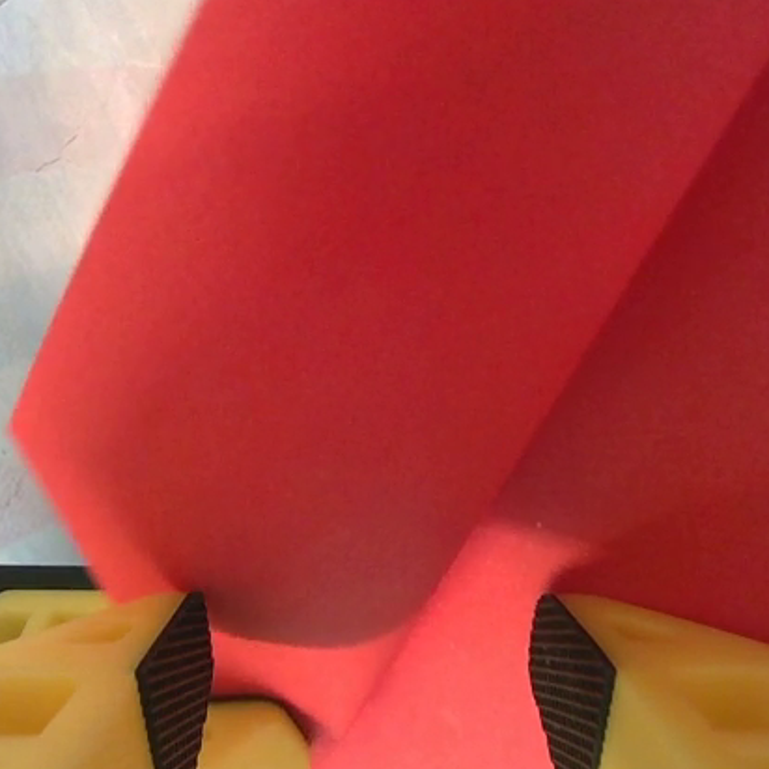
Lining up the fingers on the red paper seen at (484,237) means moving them 0.010 m right and 0.051 m up.
